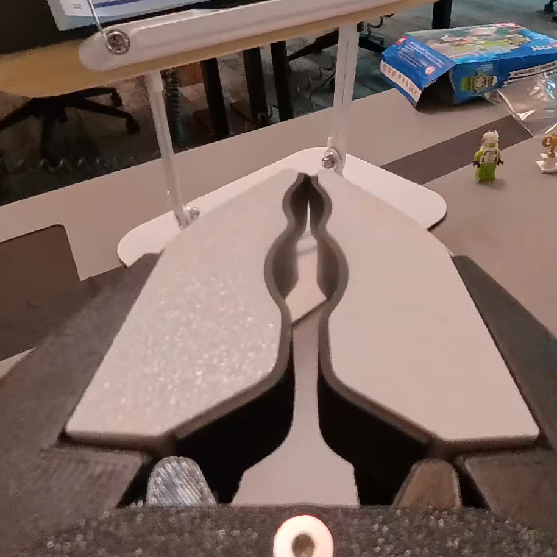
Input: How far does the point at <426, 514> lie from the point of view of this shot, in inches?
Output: 2.2 in
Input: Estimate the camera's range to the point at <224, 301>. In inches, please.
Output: 3.4 in
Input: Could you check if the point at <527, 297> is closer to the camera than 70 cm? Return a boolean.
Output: true
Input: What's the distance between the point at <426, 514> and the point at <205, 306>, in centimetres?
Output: 4.6 cm
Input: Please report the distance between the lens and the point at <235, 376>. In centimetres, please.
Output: 7.4 cm
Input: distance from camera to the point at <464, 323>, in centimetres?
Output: 8.1 cm
